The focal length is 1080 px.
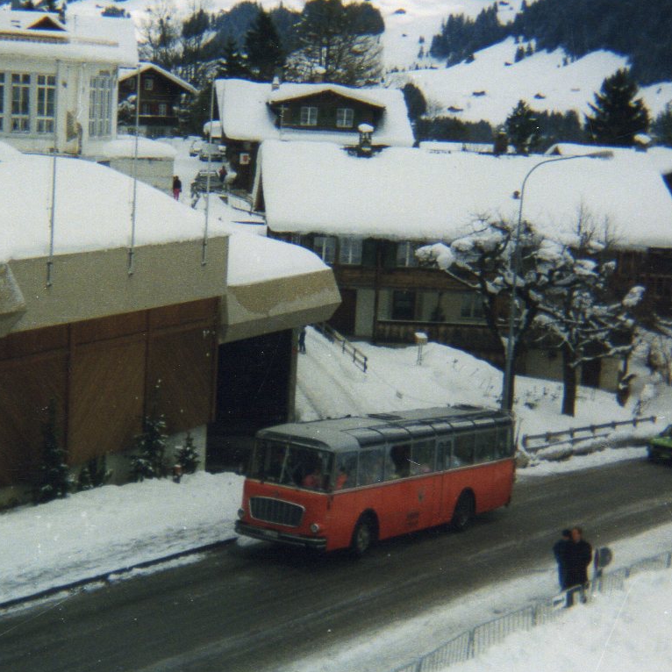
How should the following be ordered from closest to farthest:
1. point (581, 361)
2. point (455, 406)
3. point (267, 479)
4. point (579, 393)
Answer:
point (267, 479)
point (455, 406)
point (581, 361)
point (579, 393)

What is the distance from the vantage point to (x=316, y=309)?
30.4 meters

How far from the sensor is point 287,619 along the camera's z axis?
16.3 m

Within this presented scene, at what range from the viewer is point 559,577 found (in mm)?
17854

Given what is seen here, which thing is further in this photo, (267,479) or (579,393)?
(579,393)

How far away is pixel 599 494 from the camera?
95.0 feet

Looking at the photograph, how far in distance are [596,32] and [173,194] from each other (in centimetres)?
2407

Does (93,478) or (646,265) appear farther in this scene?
(646,265)

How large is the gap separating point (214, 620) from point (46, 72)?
58.0 feet

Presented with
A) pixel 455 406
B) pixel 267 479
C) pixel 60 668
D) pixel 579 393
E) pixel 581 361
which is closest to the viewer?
pixel 60 668

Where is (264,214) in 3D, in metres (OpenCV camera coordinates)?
(-3.25, -5.52, 48.86)

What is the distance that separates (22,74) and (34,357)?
1053 centimetres

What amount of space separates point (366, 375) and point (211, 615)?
2206 centimetres

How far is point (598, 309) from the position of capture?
39539 mm

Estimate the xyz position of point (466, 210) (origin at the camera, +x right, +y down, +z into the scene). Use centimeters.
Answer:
(567, -545, 4727)

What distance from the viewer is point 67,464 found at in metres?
21.9

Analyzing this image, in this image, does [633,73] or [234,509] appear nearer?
[234,509]

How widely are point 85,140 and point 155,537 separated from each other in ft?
45.9

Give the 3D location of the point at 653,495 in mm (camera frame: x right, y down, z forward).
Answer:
(8526, 4285, 29488)

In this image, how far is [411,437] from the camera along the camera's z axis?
69.1 feet

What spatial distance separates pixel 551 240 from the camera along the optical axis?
3941 centimetres

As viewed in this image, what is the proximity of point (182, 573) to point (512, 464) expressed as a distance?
9513mm

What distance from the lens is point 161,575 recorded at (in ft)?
58.6
